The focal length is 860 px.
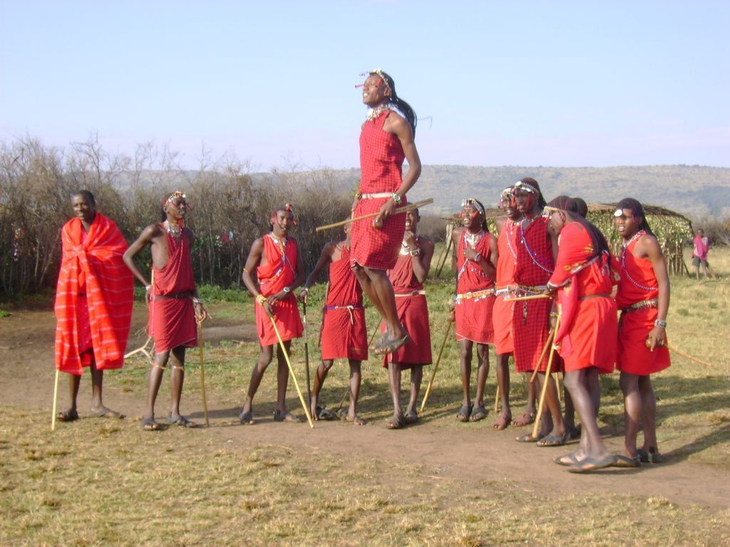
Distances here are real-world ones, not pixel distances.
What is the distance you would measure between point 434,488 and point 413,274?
128 inches

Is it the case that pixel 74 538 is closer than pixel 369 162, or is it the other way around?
pixel 74 538

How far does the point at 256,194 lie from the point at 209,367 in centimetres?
1283

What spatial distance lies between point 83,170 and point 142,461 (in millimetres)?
15357

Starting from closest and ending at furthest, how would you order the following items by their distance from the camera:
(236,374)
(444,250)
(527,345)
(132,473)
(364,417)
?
(132,473), (527,345), (364,417), (236,374), (444,250)

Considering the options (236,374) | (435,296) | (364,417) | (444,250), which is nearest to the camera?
(364,417)

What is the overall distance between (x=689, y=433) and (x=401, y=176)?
11.4 ft

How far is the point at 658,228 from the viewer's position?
97.7 ft

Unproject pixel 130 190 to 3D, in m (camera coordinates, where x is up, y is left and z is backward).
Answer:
(2.15, 6.06, -22.28)

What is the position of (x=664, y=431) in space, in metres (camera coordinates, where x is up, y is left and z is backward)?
(-1.40, -2.64, -7.61)

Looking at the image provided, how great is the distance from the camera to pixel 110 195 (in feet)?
68.4

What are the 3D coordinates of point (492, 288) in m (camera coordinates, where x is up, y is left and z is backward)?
(-0.14, -1.26, -8.50)

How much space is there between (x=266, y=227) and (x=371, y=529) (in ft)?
62.4

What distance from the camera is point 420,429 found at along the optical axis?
8188mm

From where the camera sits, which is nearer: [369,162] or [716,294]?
[369,162]

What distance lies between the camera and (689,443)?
281 inches

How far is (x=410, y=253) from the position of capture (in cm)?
857

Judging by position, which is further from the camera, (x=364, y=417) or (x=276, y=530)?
(x=364, y=417)

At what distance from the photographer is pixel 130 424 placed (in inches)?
318

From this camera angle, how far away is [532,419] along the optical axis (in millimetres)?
8180

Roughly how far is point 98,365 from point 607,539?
525cm

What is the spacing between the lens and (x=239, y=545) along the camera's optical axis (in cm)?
473

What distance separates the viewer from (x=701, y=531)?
188 inches
